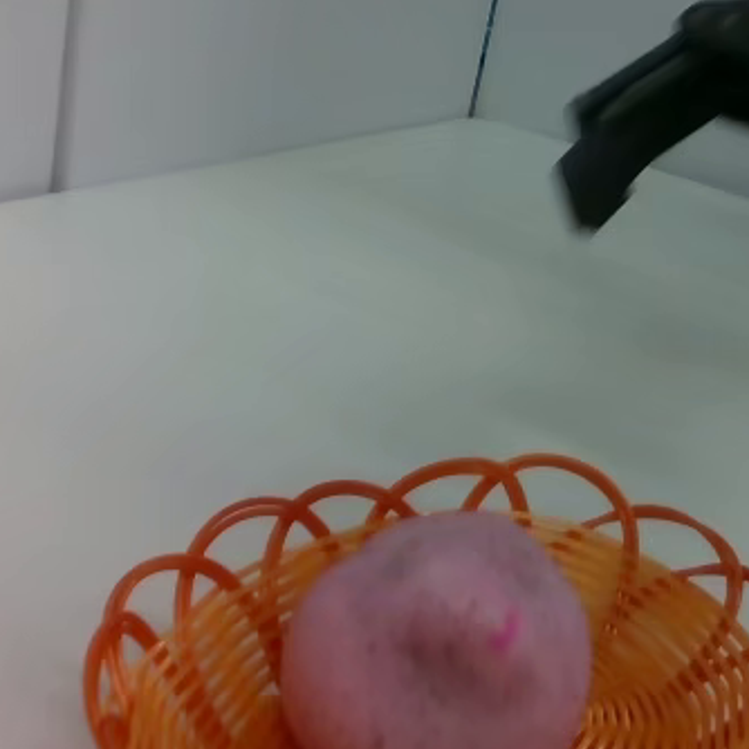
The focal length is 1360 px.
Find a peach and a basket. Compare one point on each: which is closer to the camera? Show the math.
Peach: pixel (433, 667), depth ≈ 25.9 cm
Basket: pixel (698, 716), depth ≈ 30.7 cm
Compare the depths: 25.9 < 30.7
Closer: peach
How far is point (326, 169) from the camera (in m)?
0.705
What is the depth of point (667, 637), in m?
0.327
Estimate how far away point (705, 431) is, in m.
0.485
